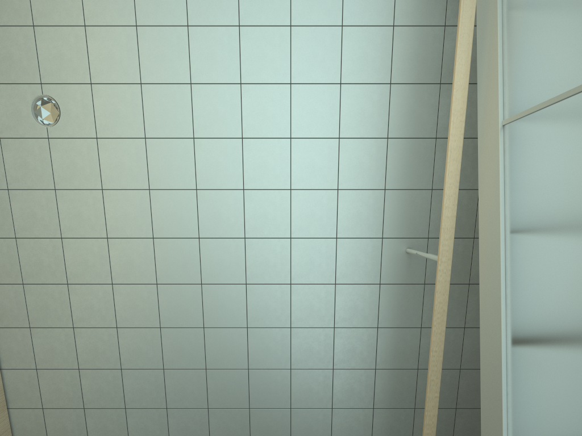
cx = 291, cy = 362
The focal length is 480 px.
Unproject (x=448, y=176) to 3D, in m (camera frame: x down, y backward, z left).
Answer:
(-0.96, -2.48, -0.81)

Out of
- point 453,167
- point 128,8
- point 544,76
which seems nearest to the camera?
point 544,76

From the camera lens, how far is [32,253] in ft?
11.3

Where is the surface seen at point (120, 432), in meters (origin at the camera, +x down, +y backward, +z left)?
(0.56, -3.83, 1.35)

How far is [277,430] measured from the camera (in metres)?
3.82

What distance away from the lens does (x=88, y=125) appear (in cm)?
319

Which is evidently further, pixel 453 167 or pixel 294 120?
pixel 294 120

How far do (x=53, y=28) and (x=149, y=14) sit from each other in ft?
2.00

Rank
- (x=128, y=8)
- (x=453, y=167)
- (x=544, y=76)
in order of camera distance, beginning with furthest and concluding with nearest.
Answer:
1. (x=128, y=8)
2. (x=453, y=167)
3. (x=544, y=76)

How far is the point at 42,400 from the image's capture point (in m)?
3.75

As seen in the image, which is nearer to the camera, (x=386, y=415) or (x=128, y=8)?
(x=128, y=8)

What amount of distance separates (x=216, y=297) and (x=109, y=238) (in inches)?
33.0

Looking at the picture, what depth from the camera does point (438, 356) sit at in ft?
9.05

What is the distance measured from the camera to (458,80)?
7.73 feet

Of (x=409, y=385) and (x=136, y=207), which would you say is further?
(x=409, y=385)

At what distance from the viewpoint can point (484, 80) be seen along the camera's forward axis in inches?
91.2

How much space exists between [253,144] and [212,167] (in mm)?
314

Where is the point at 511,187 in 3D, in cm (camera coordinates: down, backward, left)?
(-75, -207, -95)

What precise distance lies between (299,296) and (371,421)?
1.14m

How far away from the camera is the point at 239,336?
3606 millimetres

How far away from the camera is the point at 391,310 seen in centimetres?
355

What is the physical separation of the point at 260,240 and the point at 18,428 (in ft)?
7.95

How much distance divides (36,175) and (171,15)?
1.36 m
